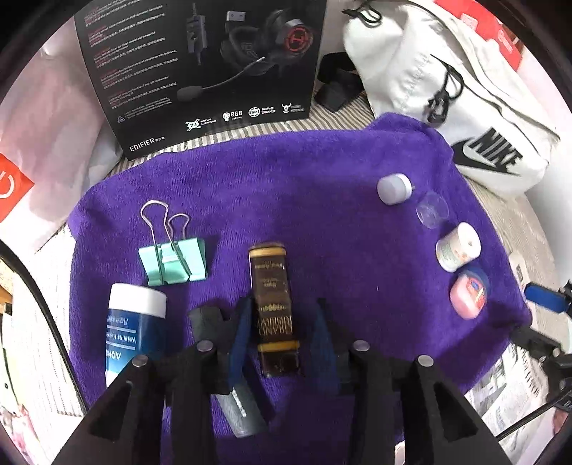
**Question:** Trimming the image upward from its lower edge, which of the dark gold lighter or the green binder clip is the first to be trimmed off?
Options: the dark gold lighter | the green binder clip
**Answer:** the dark gold lighter

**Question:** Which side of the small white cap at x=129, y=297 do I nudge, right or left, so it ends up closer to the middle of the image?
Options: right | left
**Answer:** left

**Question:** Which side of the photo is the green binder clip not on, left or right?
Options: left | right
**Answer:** right

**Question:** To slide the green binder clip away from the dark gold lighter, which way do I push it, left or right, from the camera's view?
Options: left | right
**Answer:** left

